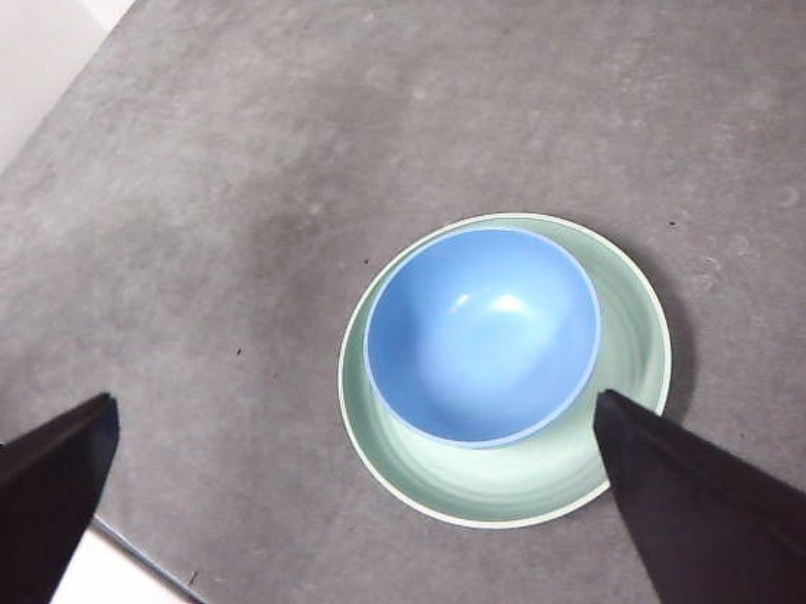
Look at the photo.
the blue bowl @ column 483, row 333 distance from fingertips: 31.6 cm
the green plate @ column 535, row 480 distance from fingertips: 28.1 cm
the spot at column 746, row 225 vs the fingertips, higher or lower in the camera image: higher
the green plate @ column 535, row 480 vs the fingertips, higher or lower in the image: lower
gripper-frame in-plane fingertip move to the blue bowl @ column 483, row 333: 8.4 cm right; 13.0 cm down
